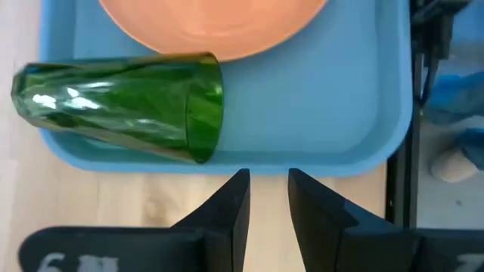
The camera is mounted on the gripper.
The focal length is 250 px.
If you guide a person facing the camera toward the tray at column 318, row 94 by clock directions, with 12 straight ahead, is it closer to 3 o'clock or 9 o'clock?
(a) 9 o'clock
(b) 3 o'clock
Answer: a
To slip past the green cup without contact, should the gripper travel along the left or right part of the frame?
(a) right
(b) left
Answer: a
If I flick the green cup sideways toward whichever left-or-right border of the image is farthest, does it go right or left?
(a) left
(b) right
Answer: b
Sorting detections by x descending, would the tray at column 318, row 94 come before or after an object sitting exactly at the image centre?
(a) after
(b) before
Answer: b
